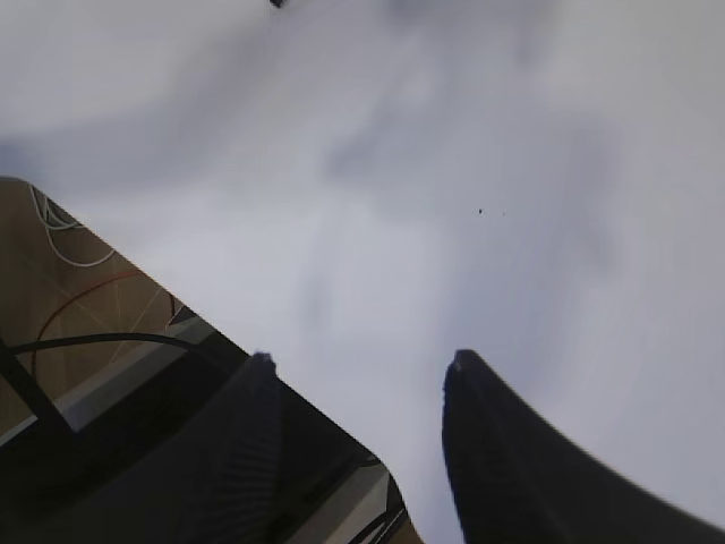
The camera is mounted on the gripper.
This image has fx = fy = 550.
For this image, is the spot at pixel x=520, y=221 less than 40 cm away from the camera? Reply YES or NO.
YES
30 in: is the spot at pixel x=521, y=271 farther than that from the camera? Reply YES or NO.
NO
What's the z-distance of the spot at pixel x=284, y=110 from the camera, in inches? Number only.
14.5
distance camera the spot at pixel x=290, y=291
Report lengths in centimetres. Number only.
35.7
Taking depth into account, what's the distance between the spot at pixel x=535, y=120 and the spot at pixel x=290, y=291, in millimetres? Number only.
184
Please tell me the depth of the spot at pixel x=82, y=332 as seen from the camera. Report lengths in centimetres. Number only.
127.9
